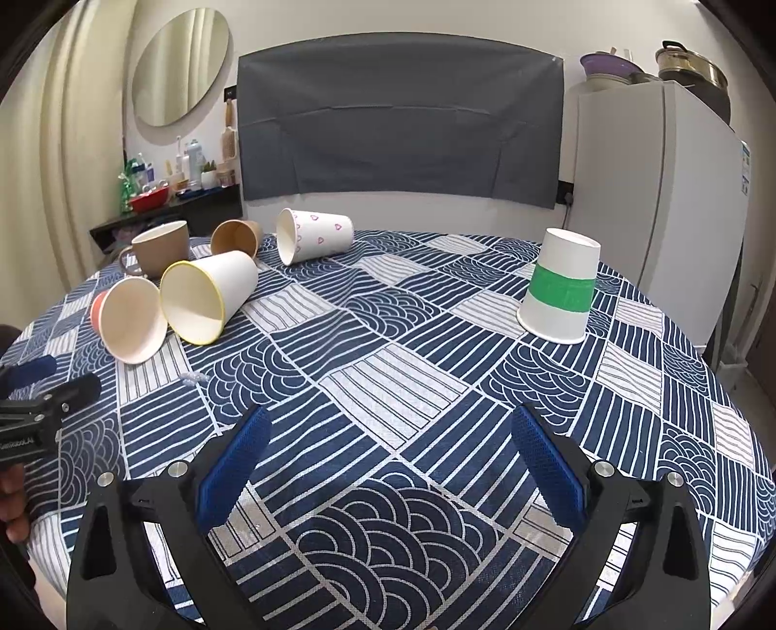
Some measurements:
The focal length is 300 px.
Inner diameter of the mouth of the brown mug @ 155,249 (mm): 81 millimeters
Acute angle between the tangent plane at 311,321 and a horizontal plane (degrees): 0 deg
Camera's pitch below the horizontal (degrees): 31 deg
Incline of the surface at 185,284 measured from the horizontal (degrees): 73 deg
